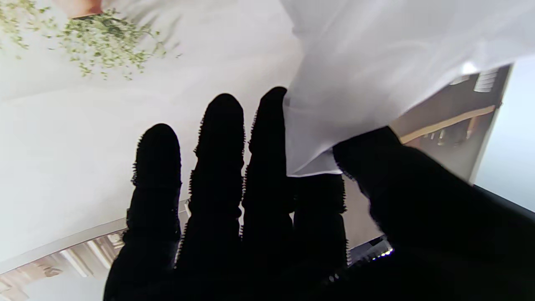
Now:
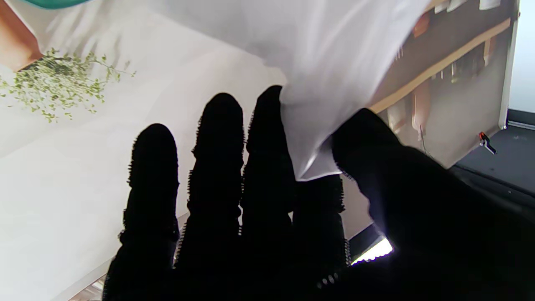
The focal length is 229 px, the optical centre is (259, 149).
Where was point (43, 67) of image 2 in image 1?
[98, 22]
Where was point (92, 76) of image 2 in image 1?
[141, 46]
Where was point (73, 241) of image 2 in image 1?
[59, 200]
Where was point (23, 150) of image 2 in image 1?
[45, 95]
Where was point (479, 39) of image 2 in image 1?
[467, 115]
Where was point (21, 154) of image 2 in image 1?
[42, 98]
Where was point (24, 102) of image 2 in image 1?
[66, 49]
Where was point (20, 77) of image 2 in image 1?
[72, 25]
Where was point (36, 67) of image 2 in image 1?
[92, 21]
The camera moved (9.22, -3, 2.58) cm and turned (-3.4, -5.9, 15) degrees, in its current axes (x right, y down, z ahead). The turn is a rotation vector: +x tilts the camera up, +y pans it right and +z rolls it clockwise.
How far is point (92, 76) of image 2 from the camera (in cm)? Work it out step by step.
In image 1: (141, 46)
Lens distortion: small
Corrected for the turn = (141, 46) rotated by (3.4, 5.9, -15) degrees = (144, 66)
Shift in x = 144 - 92 = 52 px
Pixels from centre = 144 - 259 = -115 px
Depth = (focal length × move right - pixels from centre × move ahead) / shift = (229 × 9.22 - (-115) × 2.58) / 52 = (2111.38 - (-296.7)) / 52 = 2408.08 / 52 = 46.3 cm
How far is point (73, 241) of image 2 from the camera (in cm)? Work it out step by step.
In image 1: (59, 200)
Lens distortion: small
Corrected for the turn = (59, 200) rotated by (3.4, 5.9, -15) degrees = (116, 225)
Shift in x = 116 - 73 = 43 px
Pixels from centre = 116 - 259 = -143 px
Depth = (focal length × move right - pixels from centre × move ahead) / shift = (229 × 9.22 - (-143) × 2.58) / 43 = (2111.38 - (-368.94)) / 43 = 2480.32 / 43 = 57.7 cm
